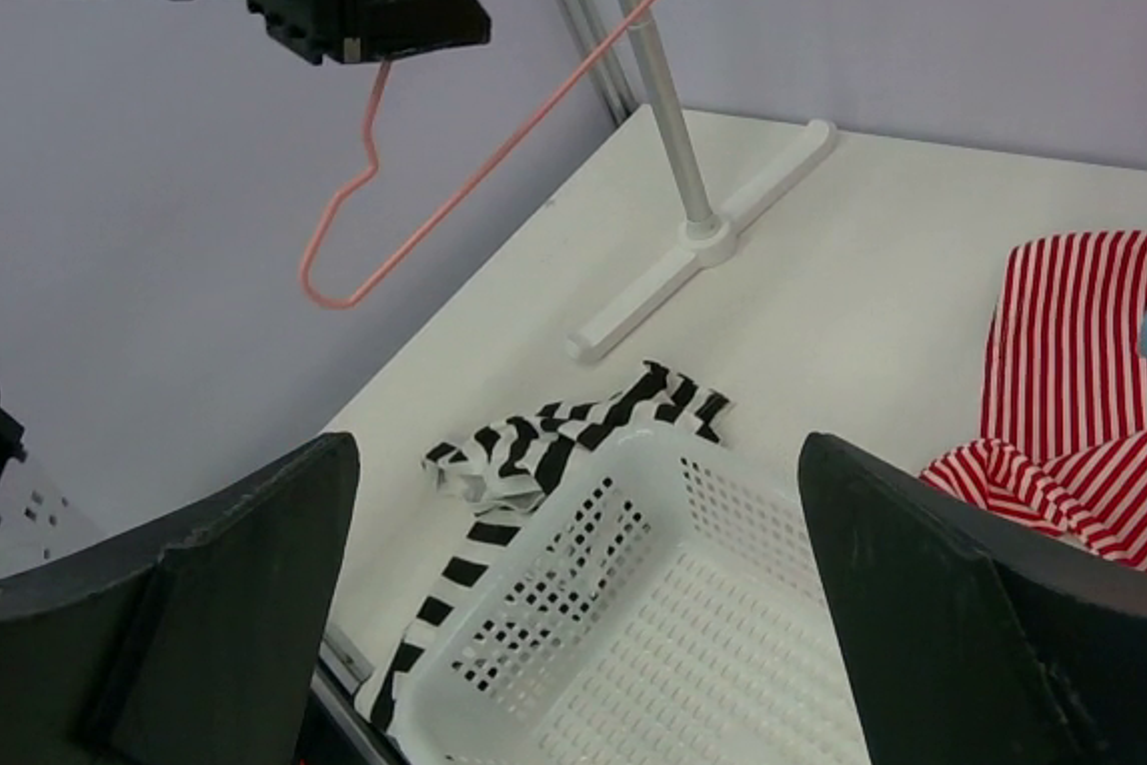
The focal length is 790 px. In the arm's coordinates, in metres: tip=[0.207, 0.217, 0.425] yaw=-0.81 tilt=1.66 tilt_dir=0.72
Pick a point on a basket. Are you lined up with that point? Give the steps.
Basket: pixel (641, 663)
Going straight down, the gripper lands: below the picture
Error right in the picture ≈ -0.125 m
Error up in the picture ≈ 0.147 m
Picture right, in the arm's axes = (cos(yaw), sin(yaw)) = (cos(-0.81), sin(-0.81)) = (0.689, -0.724)
Picture up, in the arm's axes = (-sin(yaw), cos(yaw)) = (0.724, 0.689)
Move = error right * picture right + error up * picture up = -0.125 * (0.689, -0.724) + 0.147 * (0.724, 0.689) = (0.020, 0.192) m
Goal = tip + move = (0.207, 0.217) + (0.020, 0.192) = (0.227, 0.409) m
Length of the move = sqrt(0.020^2 + 0.192^2) = 0.193 m
Lined up (within 0.02 m)? 0.193 >= 0.02, so no
